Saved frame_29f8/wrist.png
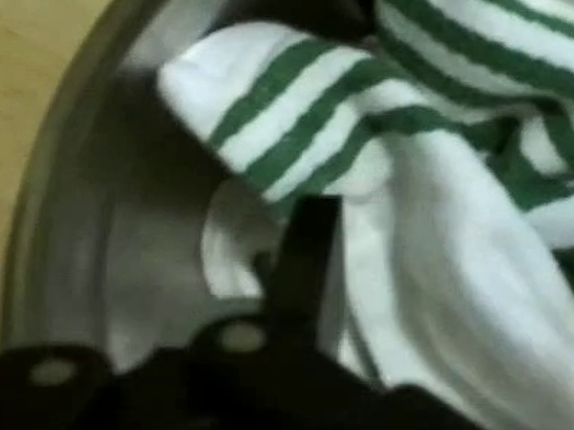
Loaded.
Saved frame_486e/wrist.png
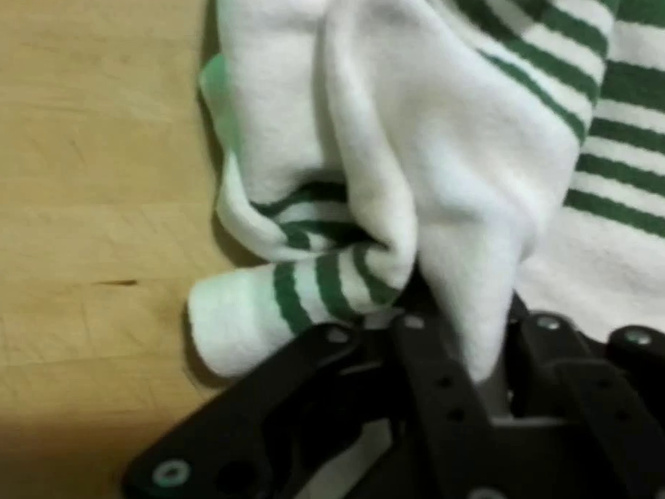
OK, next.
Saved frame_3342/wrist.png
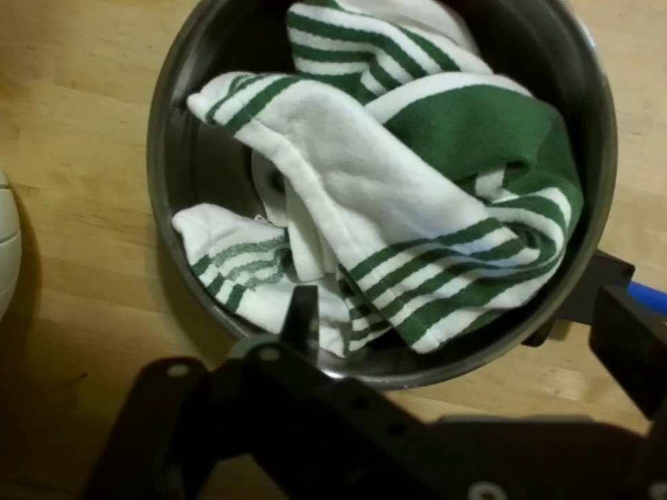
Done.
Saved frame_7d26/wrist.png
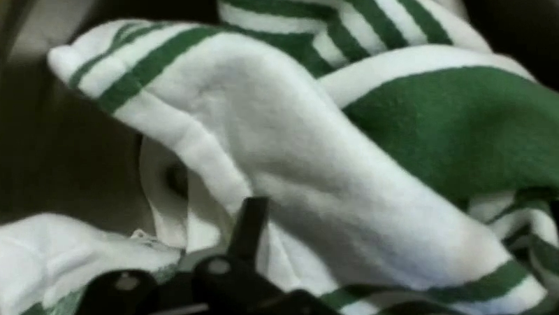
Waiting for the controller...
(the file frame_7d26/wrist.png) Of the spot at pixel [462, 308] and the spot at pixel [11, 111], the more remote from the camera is the spot at pixel [11, 111].
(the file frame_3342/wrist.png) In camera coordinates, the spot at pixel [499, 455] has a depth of 9 cm.
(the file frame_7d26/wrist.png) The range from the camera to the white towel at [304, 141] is 15 cm.
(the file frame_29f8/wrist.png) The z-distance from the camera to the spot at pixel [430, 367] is 20 cm.
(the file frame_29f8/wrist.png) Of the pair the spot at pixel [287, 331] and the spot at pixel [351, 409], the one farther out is the spot at pixel [287, 331].
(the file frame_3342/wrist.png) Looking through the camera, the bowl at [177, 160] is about 25 cm away.
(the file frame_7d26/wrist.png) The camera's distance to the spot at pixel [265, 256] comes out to 15 cm.
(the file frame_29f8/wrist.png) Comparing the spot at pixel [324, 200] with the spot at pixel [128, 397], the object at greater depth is the spot at pixel [324, 200].
